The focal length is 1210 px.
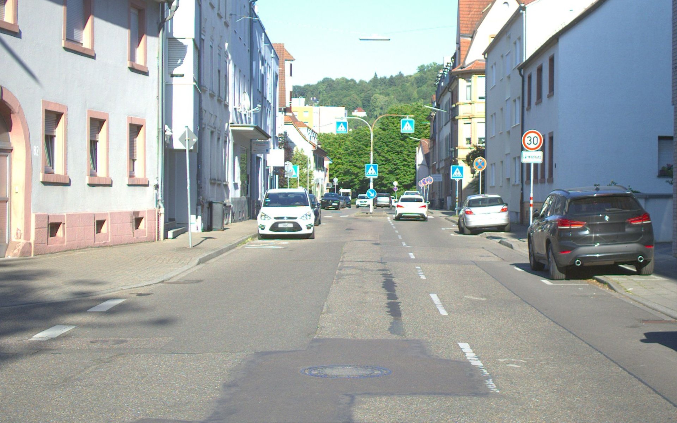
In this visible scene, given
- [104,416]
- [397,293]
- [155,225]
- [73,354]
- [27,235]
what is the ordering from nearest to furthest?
1. [104,416]
2. [73,354]
3. [397,293]
4. [27,235]
5. [155,225]

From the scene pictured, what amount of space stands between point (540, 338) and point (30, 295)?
25.9 feet

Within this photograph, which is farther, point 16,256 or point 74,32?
point 74,32

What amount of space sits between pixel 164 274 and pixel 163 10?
12664 millimetres

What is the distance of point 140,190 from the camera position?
31209 millimetres

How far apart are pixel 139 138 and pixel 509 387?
2251 cm

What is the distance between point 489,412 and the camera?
28.0 feet

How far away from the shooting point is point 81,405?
8.69m

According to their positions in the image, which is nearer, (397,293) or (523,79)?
(397,293)

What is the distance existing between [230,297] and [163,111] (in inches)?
640

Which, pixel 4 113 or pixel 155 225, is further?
pixel 155 225

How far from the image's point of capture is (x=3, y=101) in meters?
24.1

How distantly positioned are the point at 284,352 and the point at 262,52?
49913 mm

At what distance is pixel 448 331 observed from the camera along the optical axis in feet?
44.4

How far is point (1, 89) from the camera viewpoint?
23.6 metres

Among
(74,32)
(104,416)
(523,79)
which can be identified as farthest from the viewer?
(523,79)

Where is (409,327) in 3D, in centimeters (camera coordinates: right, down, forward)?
(85, 138, 1396)

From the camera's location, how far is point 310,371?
33.4 feet

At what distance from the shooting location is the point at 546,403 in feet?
29.8

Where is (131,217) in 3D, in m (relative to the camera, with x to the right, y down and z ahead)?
(-5.13, 0.25, 30.28)

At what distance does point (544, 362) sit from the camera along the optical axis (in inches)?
446

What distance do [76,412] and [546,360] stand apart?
4.83 meters

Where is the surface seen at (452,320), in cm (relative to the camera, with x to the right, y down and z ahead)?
(142, 138, 1482)
